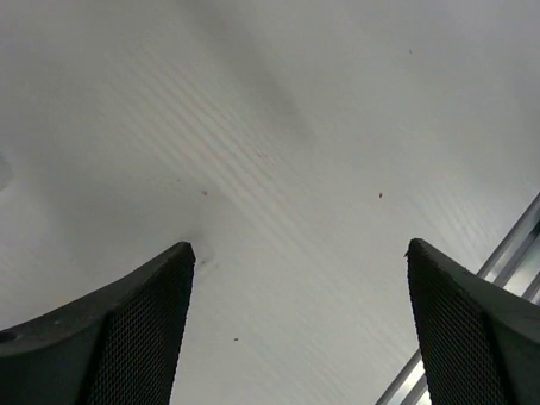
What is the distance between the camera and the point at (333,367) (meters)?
0.251 meters
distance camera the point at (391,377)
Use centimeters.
26.9 centimeters
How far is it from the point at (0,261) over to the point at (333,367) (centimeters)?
16.6 centimeters
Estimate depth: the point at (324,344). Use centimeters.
24.6 centimeters
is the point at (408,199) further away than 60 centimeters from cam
no
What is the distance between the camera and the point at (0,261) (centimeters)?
18.1 centimeters
